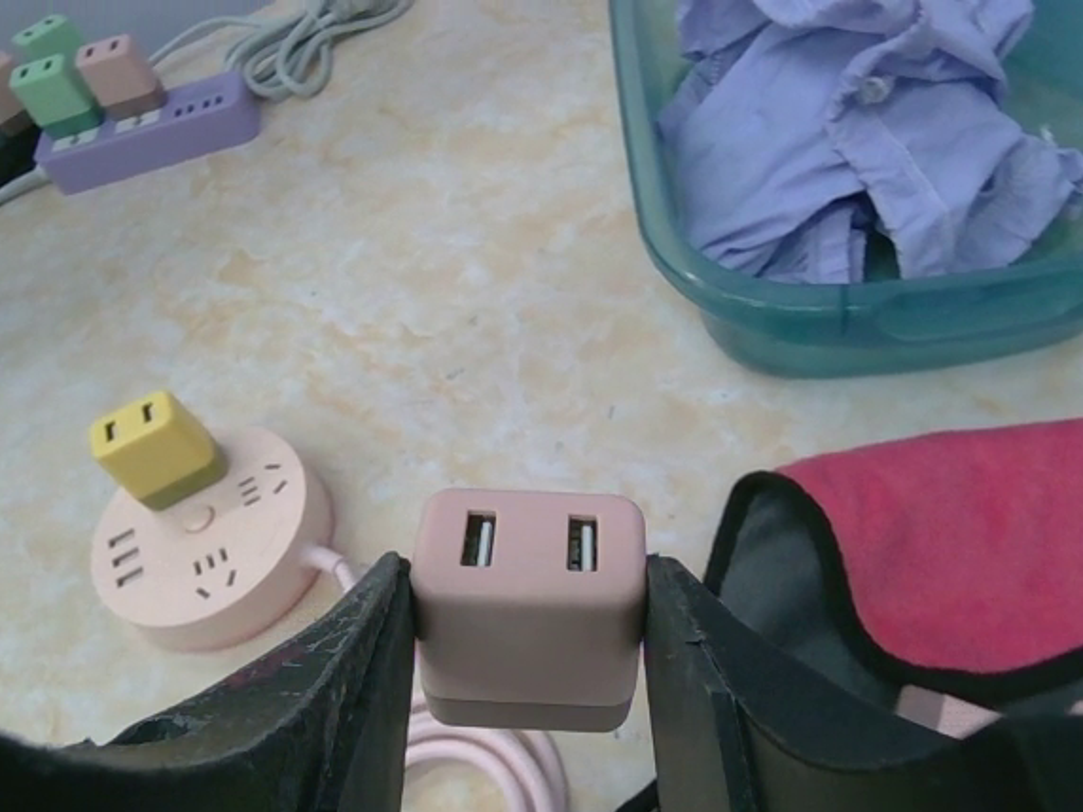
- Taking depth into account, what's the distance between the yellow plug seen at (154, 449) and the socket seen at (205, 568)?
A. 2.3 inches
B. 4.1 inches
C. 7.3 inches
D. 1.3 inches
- A. 2.3 inches
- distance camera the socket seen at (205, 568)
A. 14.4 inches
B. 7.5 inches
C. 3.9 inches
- A. 14.4 inches
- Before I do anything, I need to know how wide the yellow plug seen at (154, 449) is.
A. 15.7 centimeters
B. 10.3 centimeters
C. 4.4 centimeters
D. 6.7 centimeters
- C. 4.4 centimeters
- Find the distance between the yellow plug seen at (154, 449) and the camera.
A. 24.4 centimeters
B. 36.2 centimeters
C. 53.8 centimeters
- B. 36.2 centimeters
